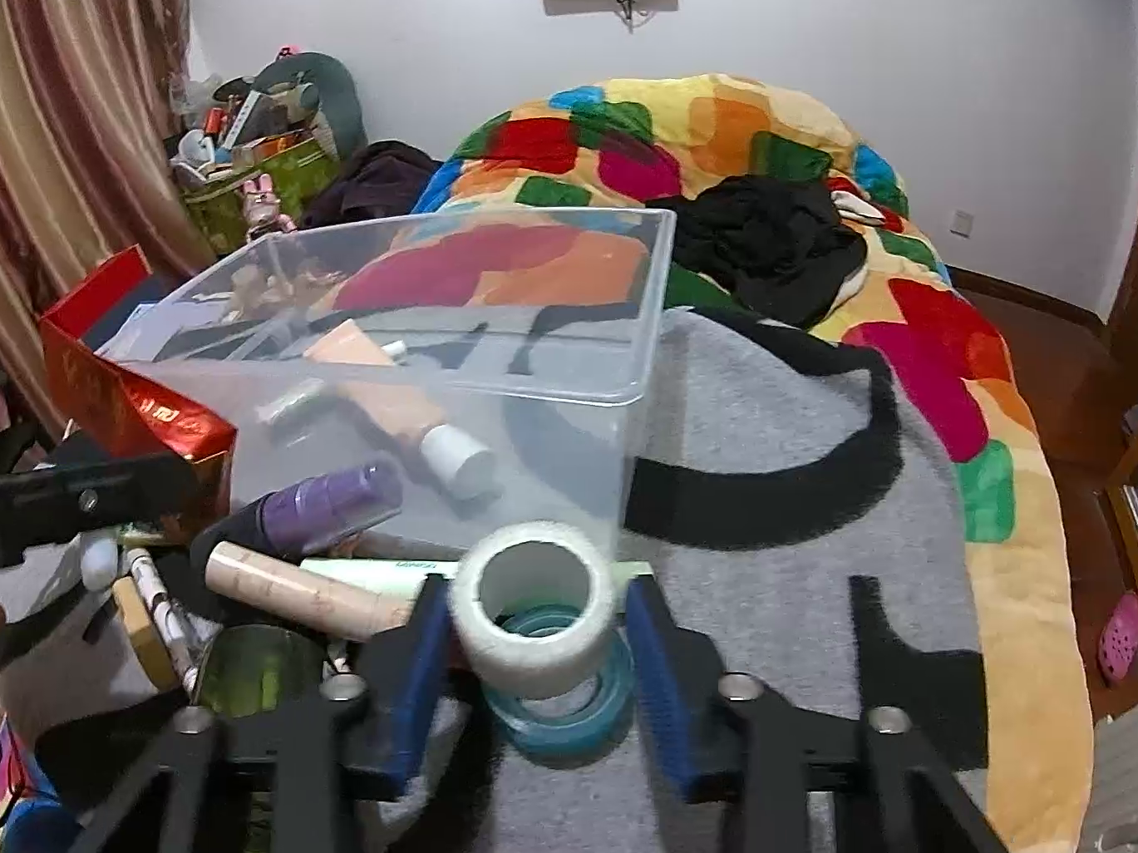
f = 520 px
which one is more distant the beige tube @ (335,608) or the colourful quilt @ (612,142)
Answer:
The colourful quilt is more distant.
To grasp the white tape roll @ (519,566), what opening width is needed in inches?
Answer:
1.4 in
What's the camera depth reading for the white tape roll @ (519,566) in inches?
Answer:
Depth: 4.8 in.
